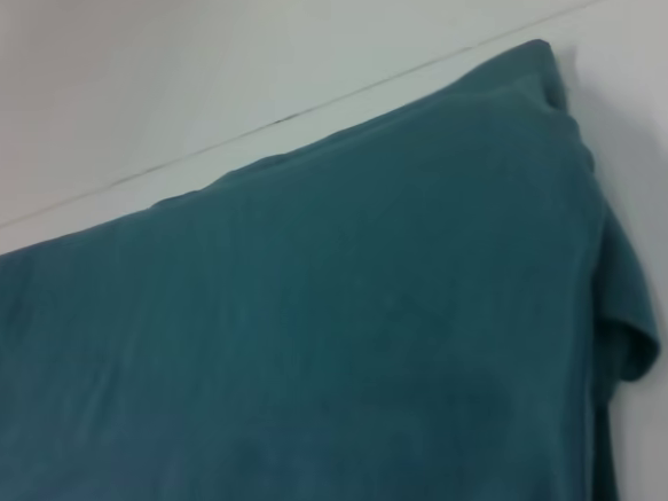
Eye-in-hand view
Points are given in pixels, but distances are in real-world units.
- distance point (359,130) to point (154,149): 18.0 cm.
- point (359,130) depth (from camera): 36.8 cm.
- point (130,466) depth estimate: 32.2 cm.
